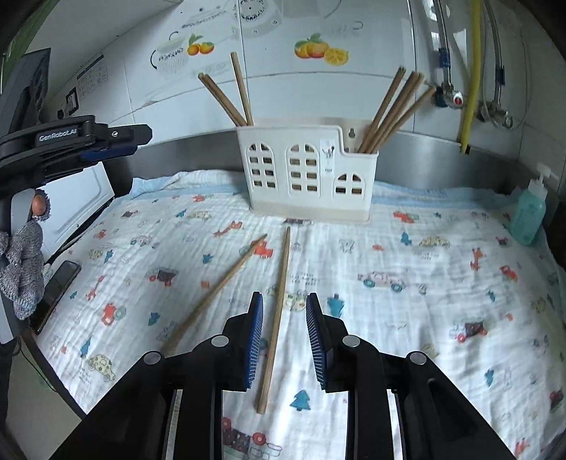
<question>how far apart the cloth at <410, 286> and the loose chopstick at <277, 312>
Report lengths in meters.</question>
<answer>0.151</answer>
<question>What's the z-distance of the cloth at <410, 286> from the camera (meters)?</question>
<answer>0.219</answer>
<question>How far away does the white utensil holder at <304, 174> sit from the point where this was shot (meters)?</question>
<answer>0.297</answer>
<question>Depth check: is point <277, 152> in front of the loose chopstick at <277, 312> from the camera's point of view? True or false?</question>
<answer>false</answer>
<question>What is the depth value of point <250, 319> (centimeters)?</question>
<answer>9.2</answer>
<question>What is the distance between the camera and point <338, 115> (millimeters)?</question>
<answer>391</answer>
